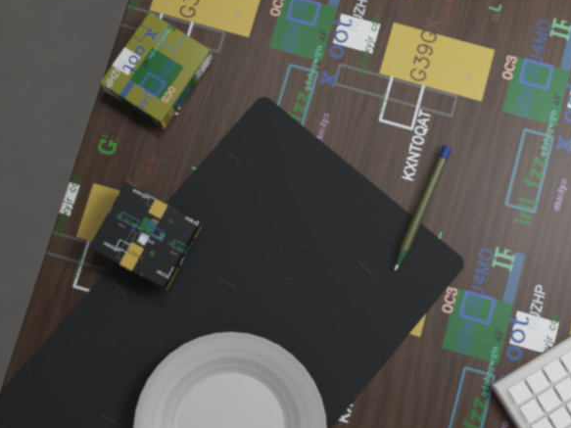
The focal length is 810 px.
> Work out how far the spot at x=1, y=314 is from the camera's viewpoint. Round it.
Somewhere near 164 centimetres.
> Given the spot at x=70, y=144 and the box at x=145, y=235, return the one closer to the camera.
The box at x=145, y=235 is in front.
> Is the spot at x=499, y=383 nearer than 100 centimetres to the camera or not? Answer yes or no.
yes
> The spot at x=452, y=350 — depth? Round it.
That's 77 centimetres.
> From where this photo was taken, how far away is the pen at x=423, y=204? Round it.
Roughly 78 centimetres from the viewpoint.
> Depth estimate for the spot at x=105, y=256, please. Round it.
The camera is 74 centimetres from the spot at x=105, y=256.
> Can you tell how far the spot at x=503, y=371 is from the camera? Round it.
I'd say 77 centimetres.
